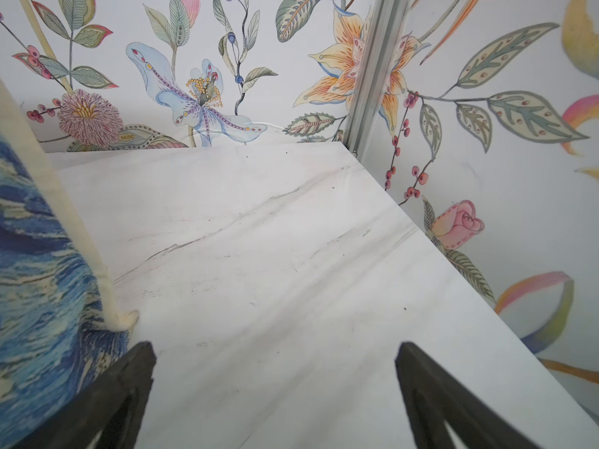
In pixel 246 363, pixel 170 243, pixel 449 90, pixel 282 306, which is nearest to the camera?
pixel 246 363

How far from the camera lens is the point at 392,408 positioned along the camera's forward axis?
0.184 m

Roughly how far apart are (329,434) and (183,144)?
43.7cm

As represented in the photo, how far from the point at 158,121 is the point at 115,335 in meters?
0.351

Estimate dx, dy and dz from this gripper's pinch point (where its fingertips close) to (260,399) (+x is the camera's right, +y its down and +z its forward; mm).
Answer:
(-18, 63, 76)

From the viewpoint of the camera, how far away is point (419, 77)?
37.9 cm

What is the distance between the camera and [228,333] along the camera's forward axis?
0.200 metres

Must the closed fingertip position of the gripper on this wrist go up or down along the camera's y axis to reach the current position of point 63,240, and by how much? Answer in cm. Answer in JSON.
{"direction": "up", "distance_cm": 3.9}

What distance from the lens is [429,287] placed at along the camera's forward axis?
0.265 metres

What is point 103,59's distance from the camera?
33.0 centimetres

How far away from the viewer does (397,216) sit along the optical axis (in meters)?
0.344

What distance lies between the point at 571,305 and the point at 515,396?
0.357 feet

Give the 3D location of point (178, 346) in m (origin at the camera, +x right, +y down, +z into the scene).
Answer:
(-0.093, 0.087, 0.186)

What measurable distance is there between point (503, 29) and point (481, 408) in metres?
0.352

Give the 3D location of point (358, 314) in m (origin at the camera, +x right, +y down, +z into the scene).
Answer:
(0.050, 0.073, 0.231)

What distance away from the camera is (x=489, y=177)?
305mm

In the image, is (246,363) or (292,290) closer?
(246,363)

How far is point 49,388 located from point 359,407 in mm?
178

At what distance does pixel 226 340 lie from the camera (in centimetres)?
19.6

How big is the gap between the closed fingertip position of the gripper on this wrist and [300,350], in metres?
0.113

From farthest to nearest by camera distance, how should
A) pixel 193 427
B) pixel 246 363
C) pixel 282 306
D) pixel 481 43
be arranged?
pixel 481 43 > pixel 282 306 > pixel 246 363 > pixel 193 427

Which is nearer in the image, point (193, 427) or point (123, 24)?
point (193, 427)

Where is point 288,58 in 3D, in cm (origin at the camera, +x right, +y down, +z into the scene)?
(-2.0, -25.9, 41.1)

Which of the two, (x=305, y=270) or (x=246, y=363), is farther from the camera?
(x=305, y=270)

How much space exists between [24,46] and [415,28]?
1.792 ft

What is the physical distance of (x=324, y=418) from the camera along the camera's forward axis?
0.172 metres

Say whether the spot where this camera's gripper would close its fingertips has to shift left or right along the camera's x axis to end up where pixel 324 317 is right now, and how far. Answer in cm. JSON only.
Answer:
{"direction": "right", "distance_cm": 3.0}
